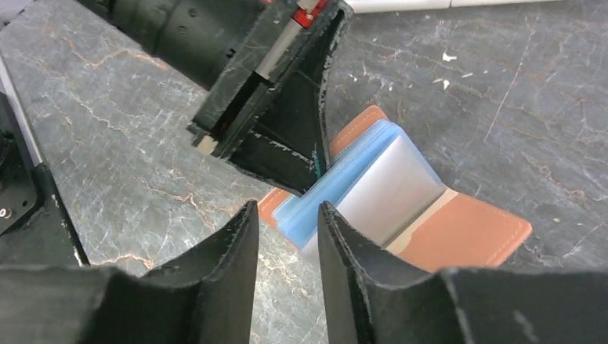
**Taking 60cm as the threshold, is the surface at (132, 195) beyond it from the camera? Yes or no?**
No

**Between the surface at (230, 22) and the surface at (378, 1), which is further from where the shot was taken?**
The surface at (378, 1) is further away.

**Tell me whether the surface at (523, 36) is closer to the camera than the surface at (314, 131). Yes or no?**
No

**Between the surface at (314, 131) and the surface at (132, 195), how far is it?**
approx 21.0cm

